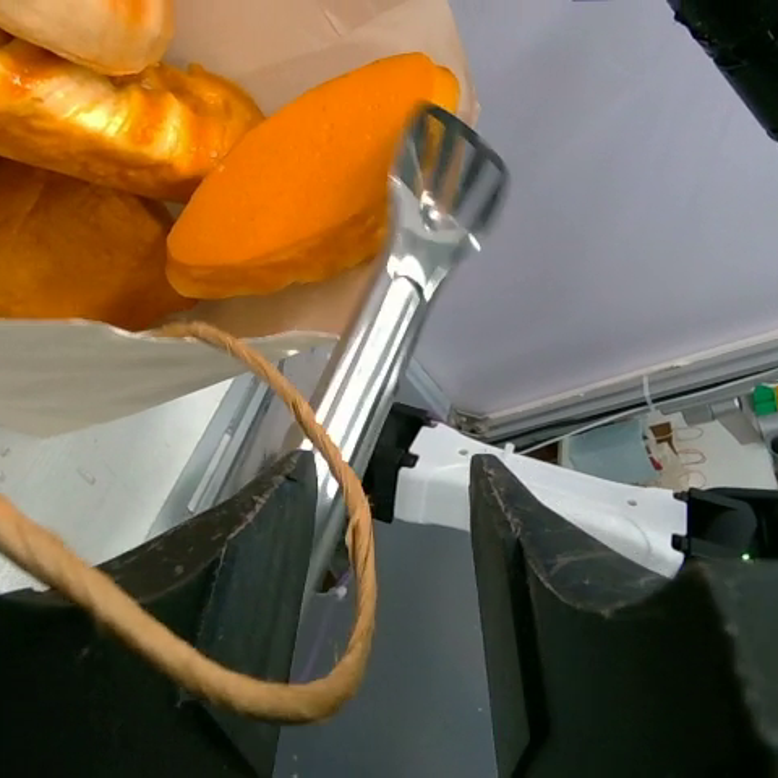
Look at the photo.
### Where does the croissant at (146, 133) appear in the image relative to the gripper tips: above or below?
Above

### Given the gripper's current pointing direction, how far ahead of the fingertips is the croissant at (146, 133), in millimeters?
About 133 millimeters

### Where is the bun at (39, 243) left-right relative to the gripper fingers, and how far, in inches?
5.9 inches left

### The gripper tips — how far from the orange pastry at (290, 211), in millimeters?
About 131 millimeters

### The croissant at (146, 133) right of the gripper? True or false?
False

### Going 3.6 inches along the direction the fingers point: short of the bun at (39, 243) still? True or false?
True

